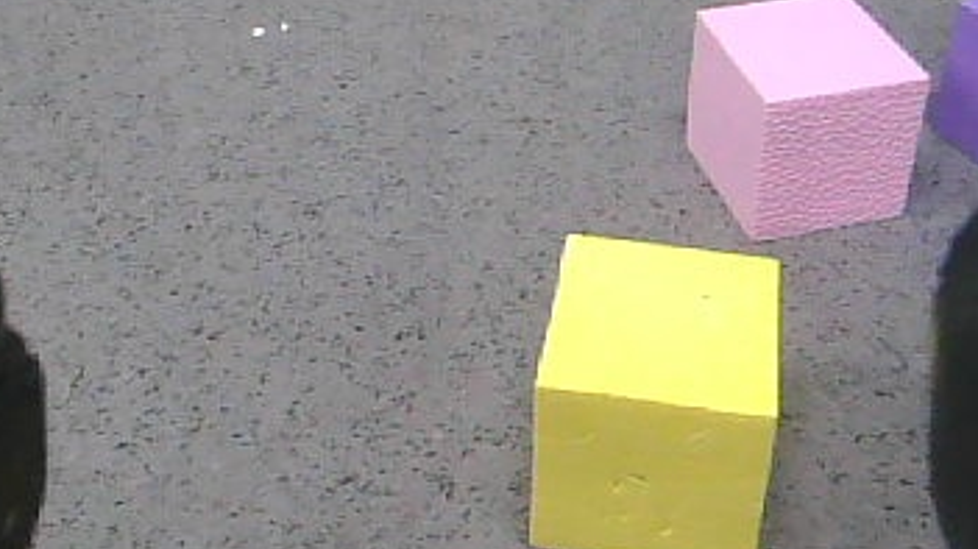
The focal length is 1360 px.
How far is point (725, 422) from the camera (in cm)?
33.3
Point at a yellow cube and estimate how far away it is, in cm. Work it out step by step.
Location: (661, 360)
Edges: (535, 387), (775, 421)
Size in pixels = sqrt((775 - 535)^2 + (421 - 387)^2) = 242 px
Physical size: about 5.9 cm
Distance from the camera = focal length * physical size / size in pixels = 1360 * 5.9 / 242 = 33.2 cm
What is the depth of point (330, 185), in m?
0.51
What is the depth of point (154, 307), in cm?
45.1
